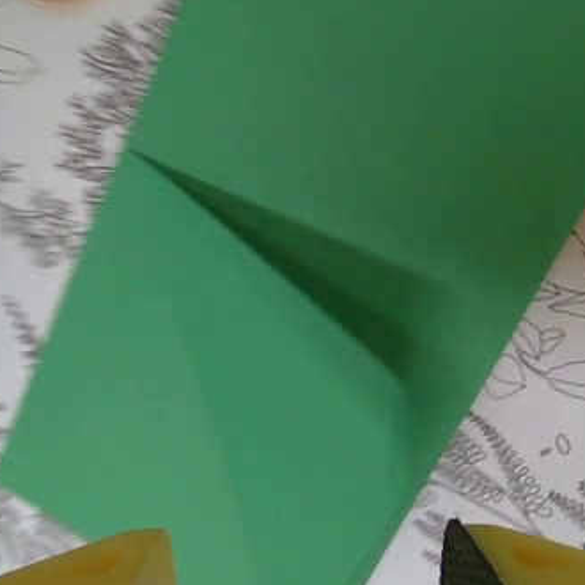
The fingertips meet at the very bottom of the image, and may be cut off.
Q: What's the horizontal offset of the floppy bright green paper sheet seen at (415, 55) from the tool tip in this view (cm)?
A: Right by 2.2 cm.
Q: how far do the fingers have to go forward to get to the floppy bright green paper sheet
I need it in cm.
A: 7.9 cm.
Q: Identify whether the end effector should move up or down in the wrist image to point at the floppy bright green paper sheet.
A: Up.
